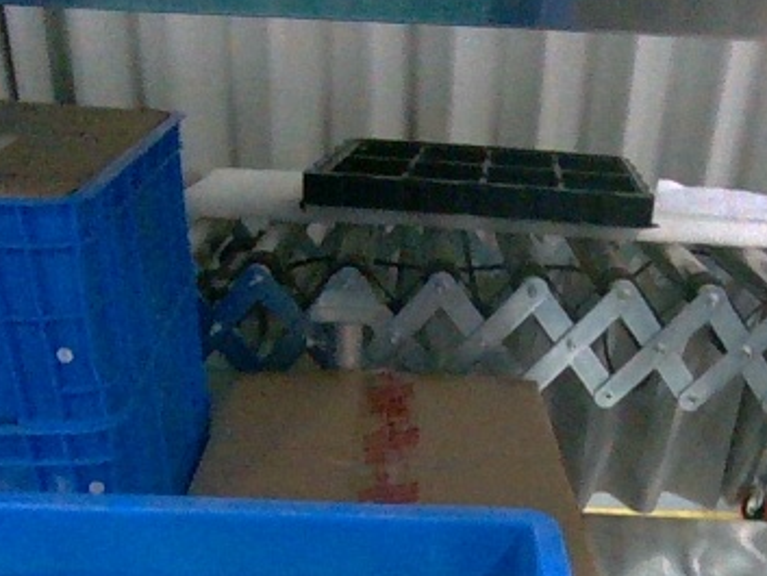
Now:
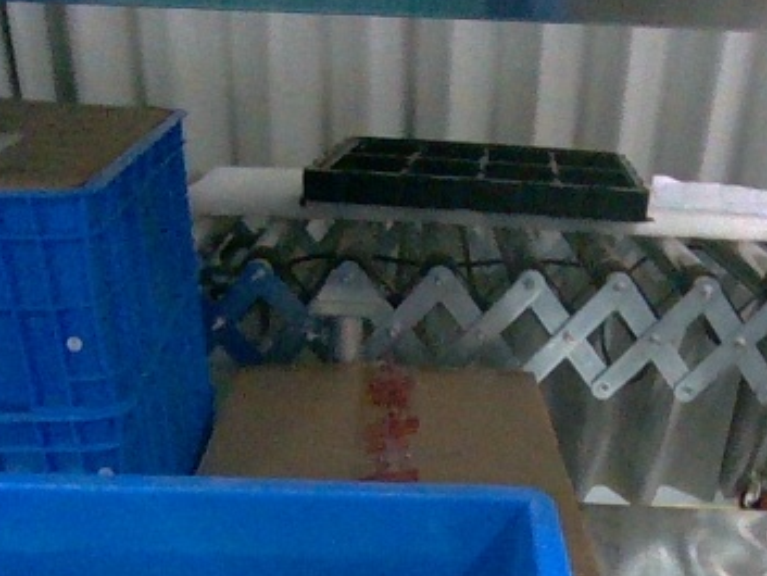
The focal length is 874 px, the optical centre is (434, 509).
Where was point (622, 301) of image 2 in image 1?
[626, 308]
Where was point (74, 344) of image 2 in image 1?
[65, 355]
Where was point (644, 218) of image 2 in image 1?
[648, 224]
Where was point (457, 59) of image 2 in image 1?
[460, 63]
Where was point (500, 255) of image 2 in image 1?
[503, 260]
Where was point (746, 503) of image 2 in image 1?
[748, 510]
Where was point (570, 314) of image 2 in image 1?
[573, 321]
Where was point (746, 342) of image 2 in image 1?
[752, 351]
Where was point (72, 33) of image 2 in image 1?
[71, 36]
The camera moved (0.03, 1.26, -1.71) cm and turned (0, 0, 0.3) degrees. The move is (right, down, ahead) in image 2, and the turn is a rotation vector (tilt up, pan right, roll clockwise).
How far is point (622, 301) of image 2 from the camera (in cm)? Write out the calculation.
In image 1: (626, 308)
Lens distortion: small
With the camera's turn undone = (626, 308) rotated by (0, 0, -0.3) degrees = (625, 307)
Shift in y = 307 - 301 = 6 px, too small to triangulate
Depth by eye ≈ 108.8 cm
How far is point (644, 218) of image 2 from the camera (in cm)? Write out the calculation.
In image 1: (648, 224)
Lens distortion: small
With the camera's turn undone = (648, 224) rotated by (0, 0, -0.3) degrees = (647, 223)
Shift in y = 223 - 218 = 5 px, too small to triangulate
Depth by eye ≈ 115.5 cm
